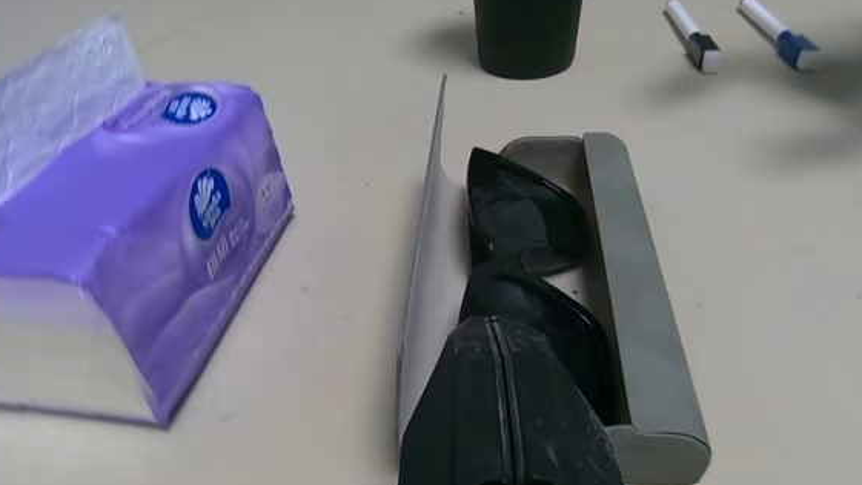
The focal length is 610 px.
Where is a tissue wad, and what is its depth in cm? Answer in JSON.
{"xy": [103, 283], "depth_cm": 16.3}
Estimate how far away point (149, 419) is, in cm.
19.3
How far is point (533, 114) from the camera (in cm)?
33.4
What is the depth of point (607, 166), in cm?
24.0
